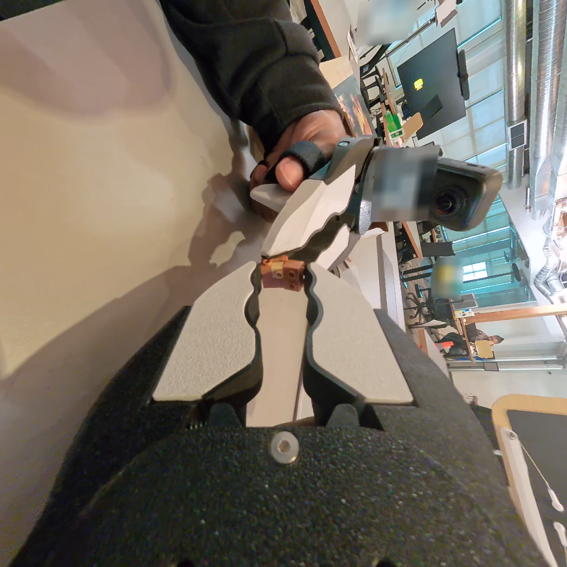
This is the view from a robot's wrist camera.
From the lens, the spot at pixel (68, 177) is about 13.2 centimeters away.
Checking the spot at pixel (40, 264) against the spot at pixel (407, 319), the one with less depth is the spot at pixel (40, 264).
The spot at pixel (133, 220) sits 15.4 centimeters from the camera.
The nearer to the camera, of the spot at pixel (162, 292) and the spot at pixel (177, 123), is the spot at pixel (162, 292).
